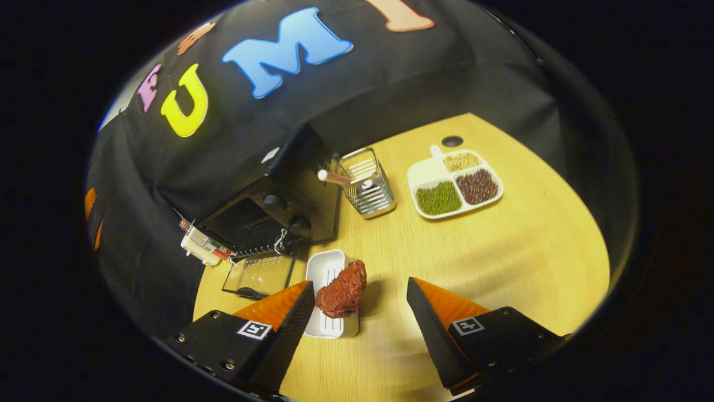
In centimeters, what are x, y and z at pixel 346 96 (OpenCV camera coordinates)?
(-2.9, -32.5, 42.6)

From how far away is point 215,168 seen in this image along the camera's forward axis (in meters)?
0.565

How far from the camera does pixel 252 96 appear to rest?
407 millimetres

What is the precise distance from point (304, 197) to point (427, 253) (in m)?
0.208

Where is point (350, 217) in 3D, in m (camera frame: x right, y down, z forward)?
(-0.012, 0.036, 0.358)

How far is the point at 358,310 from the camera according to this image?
0.212m

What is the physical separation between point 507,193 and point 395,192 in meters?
0.208

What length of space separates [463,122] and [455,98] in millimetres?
91

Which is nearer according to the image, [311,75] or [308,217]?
[308,217]

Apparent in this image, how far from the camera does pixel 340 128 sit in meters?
0.496

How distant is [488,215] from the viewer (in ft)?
0.708

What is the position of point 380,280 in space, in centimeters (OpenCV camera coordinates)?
(3.3, 12.7, 23.4)

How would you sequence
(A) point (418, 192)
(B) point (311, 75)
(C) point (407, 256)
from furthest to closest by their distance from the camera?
(B) point (311, 75) > (A) point (418, 192) > (C) point (407, 256)

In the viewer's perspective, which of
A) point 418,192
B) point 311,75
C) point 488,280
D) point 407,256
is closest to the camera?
point 488,280

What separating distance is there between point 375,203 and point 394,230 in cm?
6.4

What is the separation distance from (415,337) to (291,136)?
1.394 ft

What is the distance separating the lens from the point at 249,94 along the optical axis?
399 mm

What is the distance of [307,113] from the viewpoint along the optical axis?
18.20 inches

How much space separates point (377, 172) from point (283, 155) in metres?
0.159

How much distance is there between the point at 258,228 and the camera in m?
0.445

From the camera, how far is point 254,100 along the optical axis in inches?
16.45

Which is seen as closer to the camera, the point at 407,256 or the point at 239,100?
the point at 407,256

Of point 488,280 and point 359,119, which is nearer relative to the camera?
point 488,280
